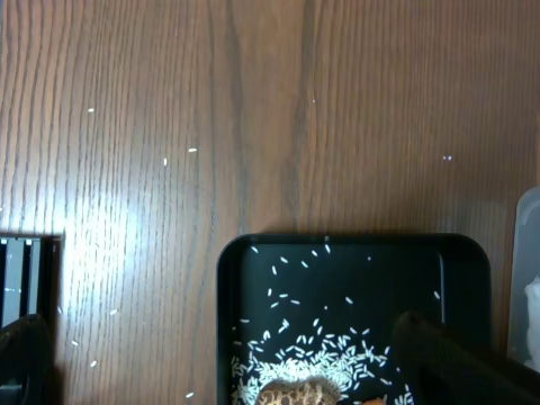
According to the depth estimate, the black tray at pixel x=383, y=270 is 0.286 m from the camera.
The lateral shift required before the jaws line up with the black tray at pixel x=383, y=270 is 0.127 m to the right.
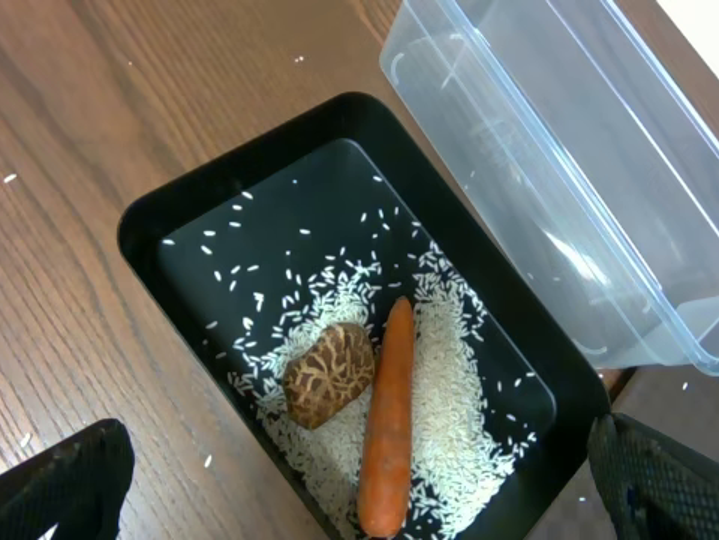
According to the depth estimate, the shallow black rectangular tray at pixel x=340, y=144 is 0.346 m from the camera.
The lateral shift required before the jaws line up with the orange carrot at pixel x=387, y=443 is 0.014 m to the right.
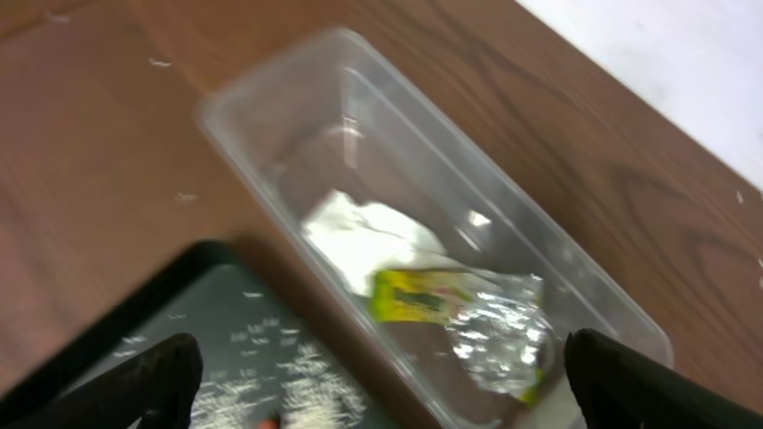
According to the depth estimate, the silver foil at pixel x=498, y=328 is 0.304 m from the camera.
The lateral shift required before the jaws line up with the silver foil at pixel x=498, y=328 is 0.091 m to the right.
